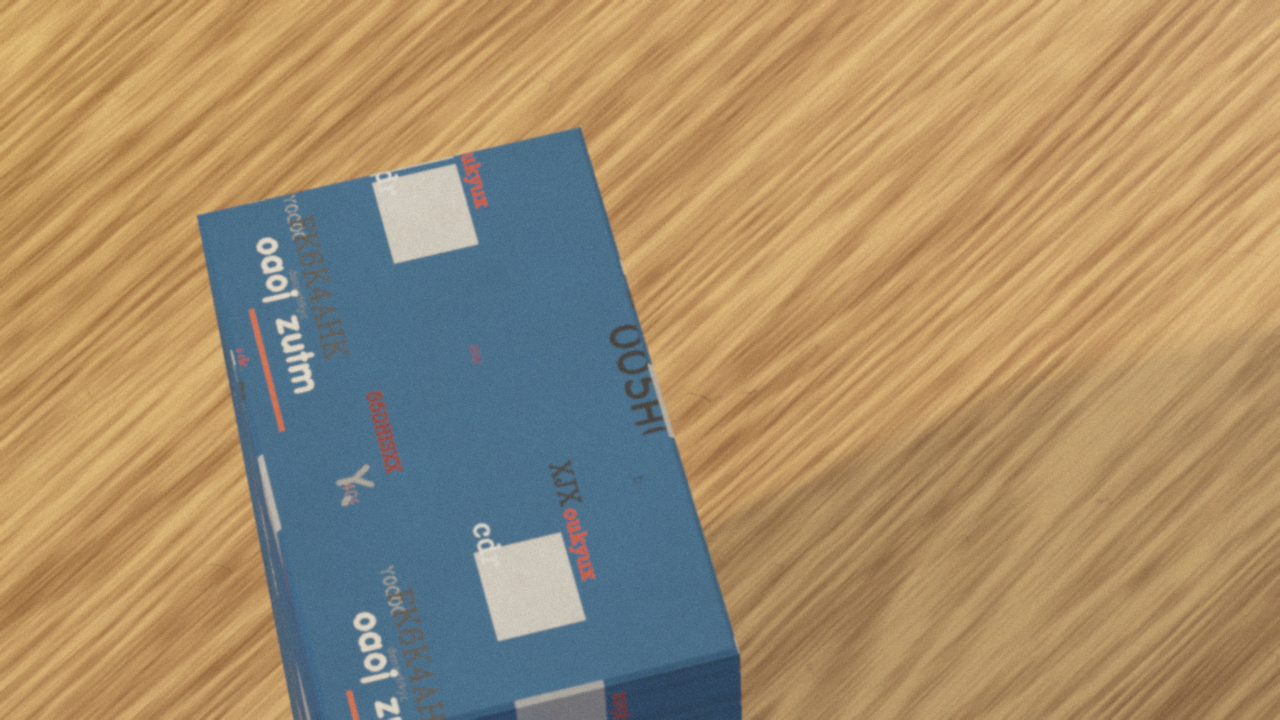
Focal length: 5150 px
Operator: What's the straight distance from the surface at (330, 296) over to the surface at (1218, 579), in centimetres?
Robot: 22.6 centimetres
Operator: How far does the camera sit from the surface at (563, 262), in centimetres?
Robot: 77.4 centimetres
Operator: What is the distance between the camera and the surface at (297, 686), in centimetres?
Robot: 84.0 centimetres
